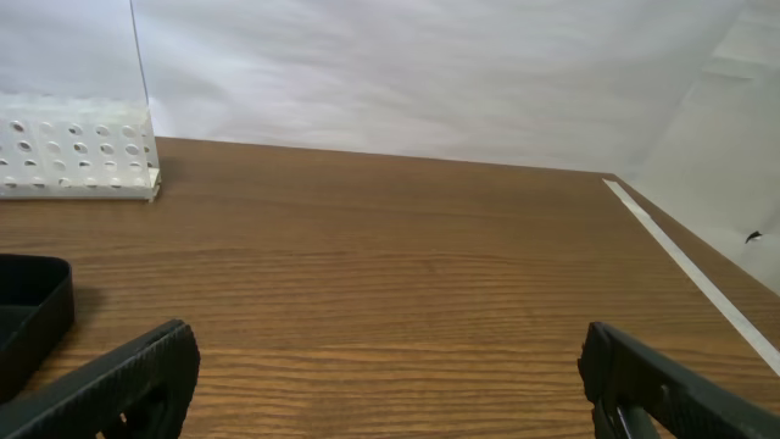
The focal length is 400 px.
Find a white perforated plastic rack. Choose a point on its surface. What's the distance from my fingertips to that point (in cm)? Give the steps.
Where the fingertips would meet: pixel (389, 345), depth ≈ 9.9 cm
White perforated plastic rack: pixel (77, 142), depth ≈ 38.6 cm
Ahead = object depth - fingertip depth = 38.6 - 9.9 = 28.7 cm
Right of the fingertips ≈ -30.3 cm
Down from the fingertips ≈ -11.0 cm
Straight-line distance = √(ahead² + right² + down²) = √(28.7² + (-30.3)² + (-11.0)²) = 43.2 cm
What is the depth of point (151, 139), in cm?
42.1
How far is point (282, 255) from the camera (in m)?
0.398
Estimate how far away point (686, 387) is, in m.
0.067
